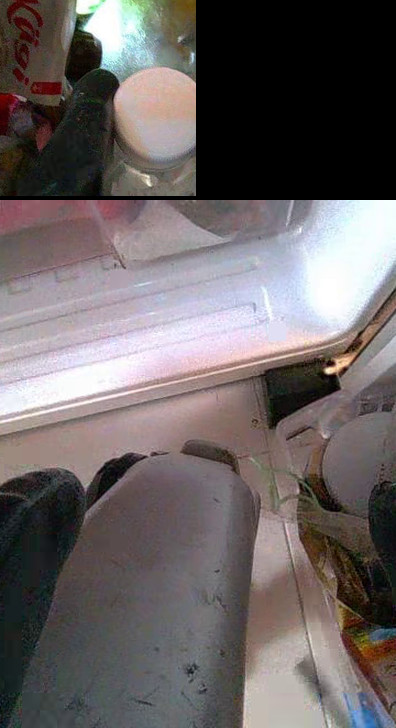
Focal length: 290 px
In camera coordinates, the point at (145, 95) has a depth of 83 millimetres.
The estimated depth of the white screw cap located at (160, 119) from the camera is 81 millimetres.
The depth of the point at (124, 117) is 82 millimetres.
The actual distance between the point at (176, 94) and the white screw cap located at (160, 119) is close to 8 millimetres.
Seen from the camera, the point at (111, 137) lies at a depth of 75 millimetres.
